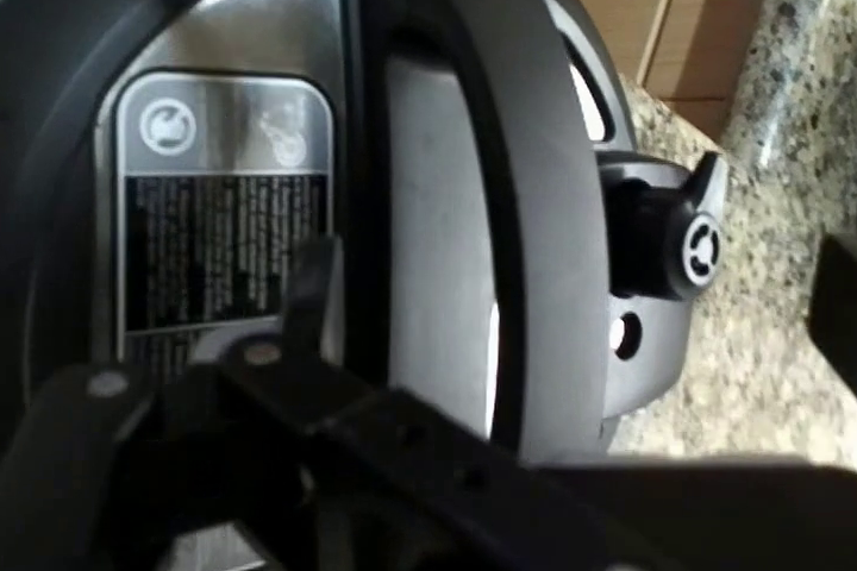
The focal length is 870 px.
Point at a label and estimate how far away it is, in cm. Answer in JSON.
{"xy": [221, 152], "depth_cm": 17.9}
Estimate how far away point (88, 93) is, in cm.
16.5
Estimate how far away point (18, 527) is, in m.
0.09
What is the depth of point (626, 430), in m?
0.35
